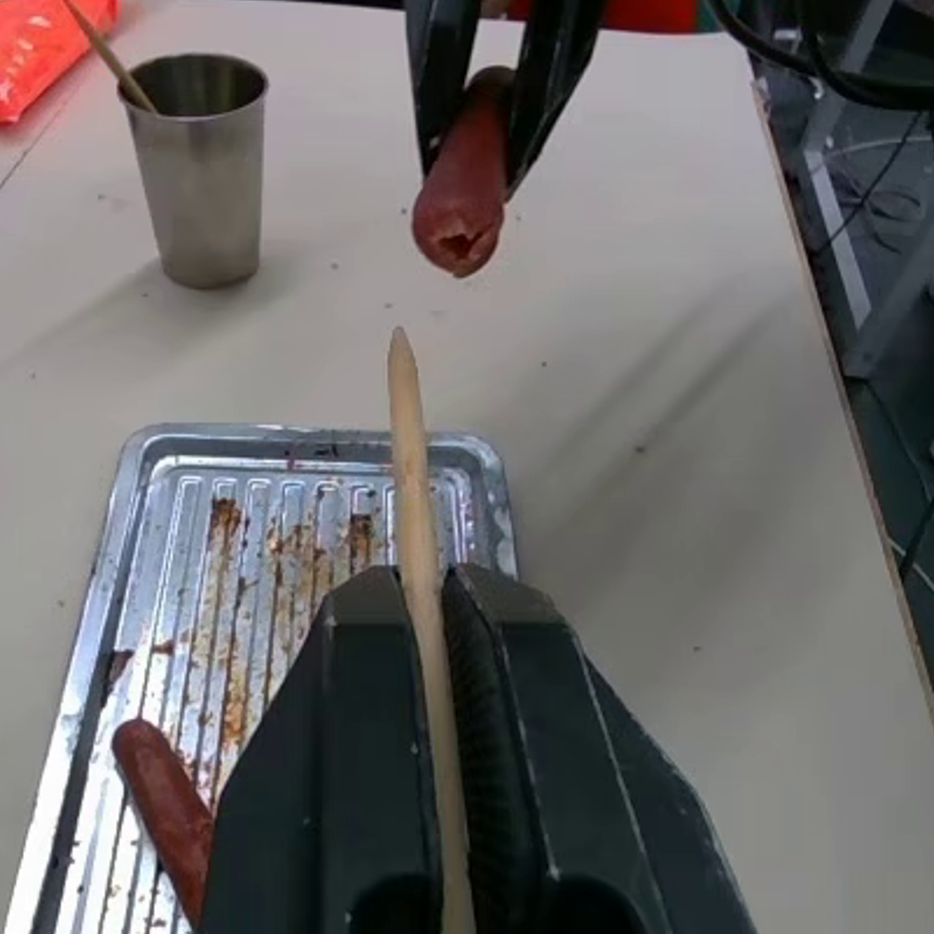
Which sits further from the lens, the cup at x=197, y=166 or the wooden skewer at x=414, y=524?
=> The farther one is the cup.
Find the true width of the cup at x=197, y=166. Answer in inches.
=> About 2.0 in.
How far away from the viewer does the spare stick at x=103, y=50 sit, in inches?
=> It's 14.7 in away.
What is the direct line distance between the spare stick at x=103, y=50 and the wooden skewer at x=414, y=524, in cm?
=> I'd say 35.2 cm.
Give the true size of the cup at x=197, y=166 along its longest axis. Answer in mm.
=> It measures roughly 96 mm.
